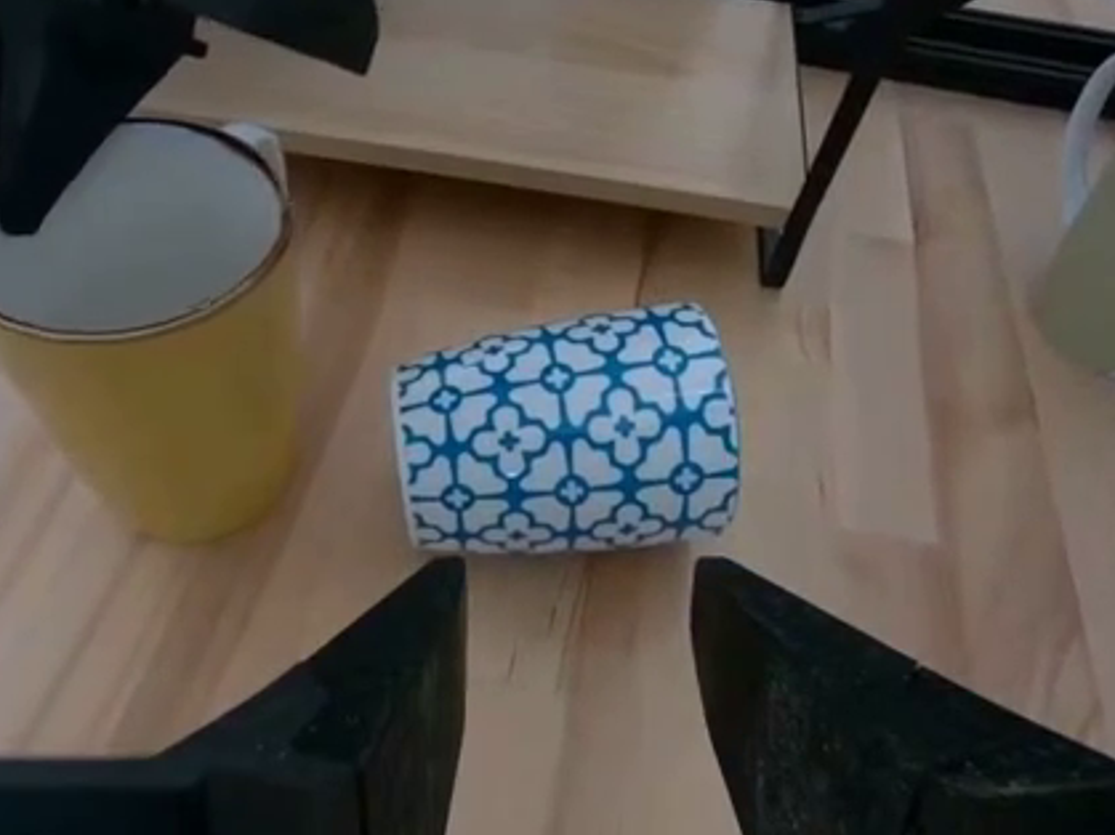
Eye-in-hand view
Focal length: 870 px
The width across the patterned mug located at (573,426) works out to 8 cm.
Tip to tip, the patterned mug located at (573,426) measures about 11 cm.
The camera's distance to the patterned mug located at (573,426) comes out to 26 cm.
